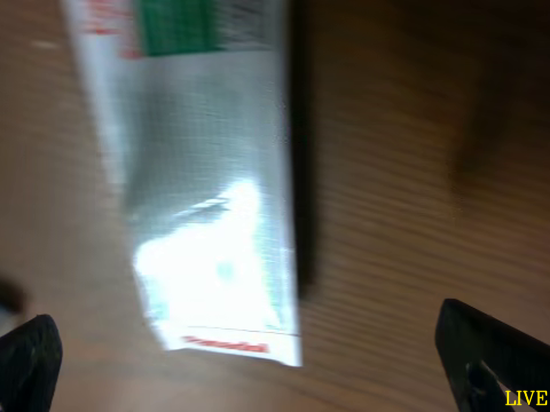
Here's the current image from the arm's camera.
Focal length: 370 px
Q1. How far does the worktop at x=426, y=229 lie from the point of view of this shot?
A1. That's 13.2cm.

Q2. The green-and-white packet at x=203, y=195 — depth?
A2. Estimated at 10.0cm.

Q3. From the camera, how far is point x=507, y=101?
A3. The camera is 11.2cm from point x=507, y=101.

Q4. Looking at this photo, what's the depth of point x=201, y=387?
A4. Close to 17.4cm.

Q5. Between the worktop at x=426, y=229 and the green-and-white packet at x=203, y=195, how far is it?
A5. About 7.8cm, straight-line.

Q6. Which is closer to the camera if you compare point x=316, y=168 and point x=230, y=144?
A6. That would be point x=230, y=144.

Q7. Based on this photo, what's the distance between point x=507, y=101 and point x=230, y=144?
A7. I'd say 8.0cm.

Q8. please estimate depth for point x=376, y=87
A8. It's about 11.0cm away.

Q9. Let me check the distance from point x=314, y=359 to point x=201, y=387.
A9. 5.7cm or so.

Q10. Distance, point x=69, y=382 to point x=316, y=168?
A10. I get 16.3cm.

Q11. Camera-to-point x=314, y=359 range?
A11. Around 16.3cm.

